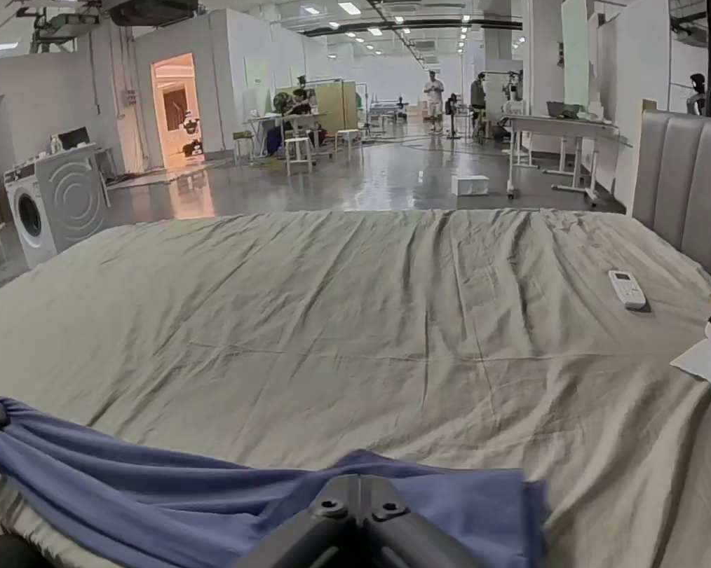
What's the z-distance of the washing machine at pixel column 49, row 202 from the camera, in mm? 2165 mm
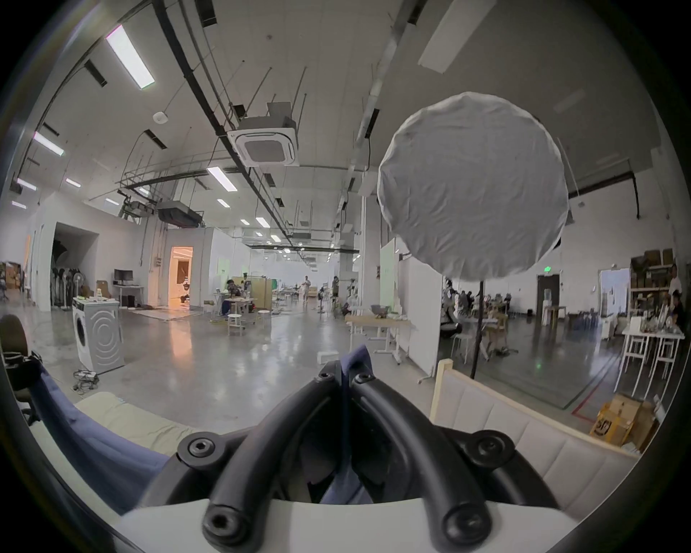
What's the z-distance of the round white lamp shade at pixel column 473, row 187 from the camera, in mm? 621 mm
